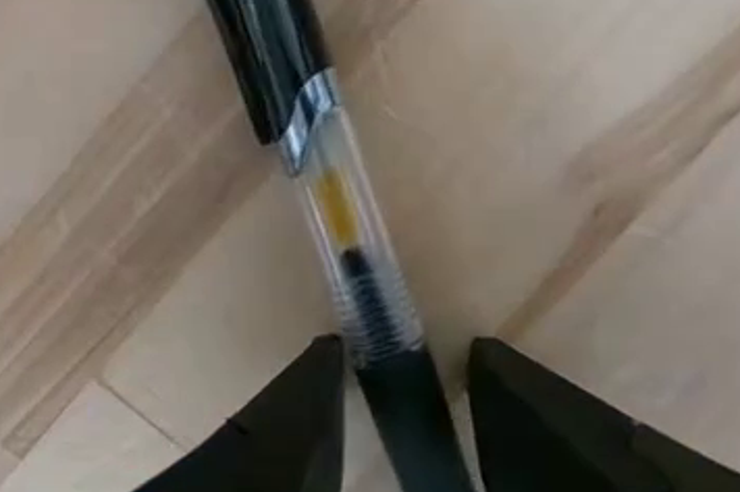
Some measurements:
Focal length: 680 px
1. Based on the wrist camera, what up or down move of the end effector aligns it with the dark pen at (x=319, y=183) (cm)? Tell me briefly.
Shift 3.0 centimeters up to line up.
2. Compute the lateral displacement of the dark pen at (x=319, y=183) from the center of the fingertips. Answer in cm. Tell me briefly.
From here, 1.4 centimeters to the left.
